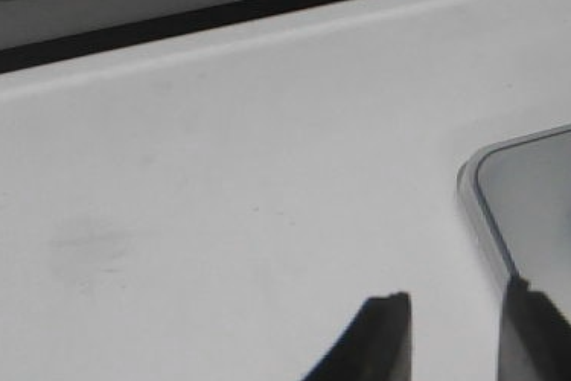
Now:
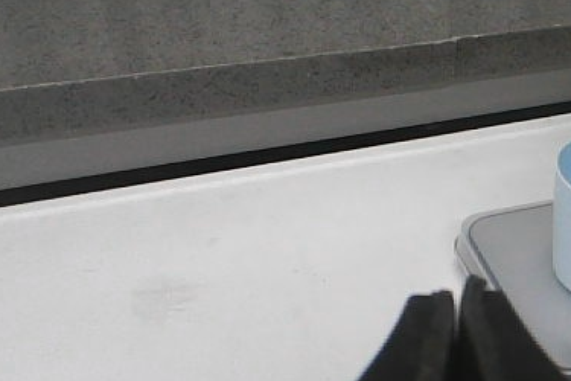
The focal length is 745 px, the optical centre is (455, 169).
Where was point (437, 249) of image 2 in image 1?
[433, 173]
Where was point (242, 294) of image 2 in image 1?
[187, 247]
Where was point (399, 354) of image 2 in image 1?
on the gripper
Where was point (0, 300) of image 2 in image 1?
out of view
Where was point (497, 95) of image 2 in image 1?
out of view
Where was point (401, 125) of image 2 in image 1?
out of view
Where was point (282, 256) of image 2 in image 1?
[235, 186]
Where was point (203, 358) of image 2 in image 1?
[141, 349]
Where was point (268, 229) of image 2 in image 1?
[216, 141]
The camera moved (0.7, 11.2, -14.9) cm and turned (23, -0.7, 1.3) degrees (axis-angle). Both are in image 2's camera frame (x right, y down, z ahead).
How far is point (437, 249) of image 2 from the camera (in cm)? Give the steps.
Same point in image 1: (433, 173)
Lens distortion: small
Corrected for the turn = (433, 173) rotated by (-23, 0.7, -1.3) degrees = (444, 490)
Parallax in y = 490 − 249 = 241 px
Pixels from centre = 490 − 169 = 321 px
Depth = (focal length × move down − pixels from centre × move ahead) ÷ parallax = (745 × 11.2 − 321 × (-14.9)) ÷ 241 = (8344 − (-4782.9)) ÷ 241 = 13126.9 ÷ 241 = 54.5 cm
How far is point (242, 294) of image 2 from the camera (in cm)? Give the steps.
Same point in image 1: (187, 247)
Lens distortion: small
Corrected for the turn = (187, 247) rotated by (-23, 0.7, -1.3) degrees = (167, 588)
Parallax in y = 588 − 294 = 294 px
Pixels from centre = 588 − 169 = 419 px
Depth = (focal length × move down − pixels from centre × move ahead) ÷ parallax = (745 × 11.2 − 419 × (-14.9)) ÷ 294 = (8344 − (-6243.1)) ÷ 294 = 14587.1 ÷ 294 = 49.6 cm
